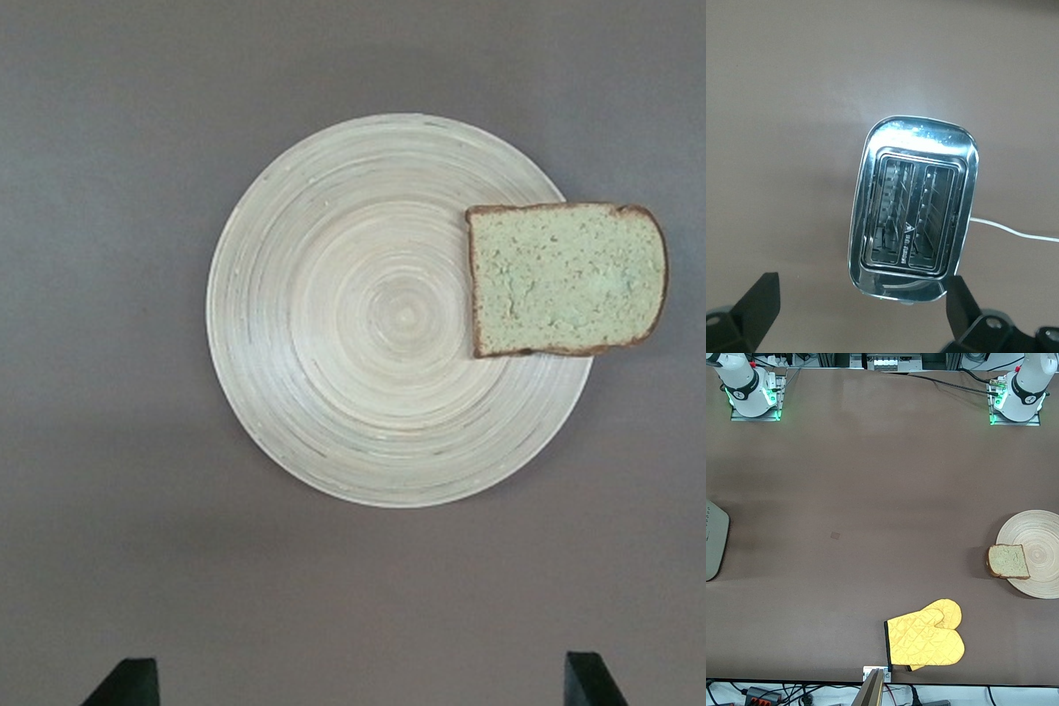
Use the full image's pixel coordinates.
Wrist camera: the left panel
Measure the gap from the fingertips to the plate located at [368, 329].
41 centimeters in a straight line.
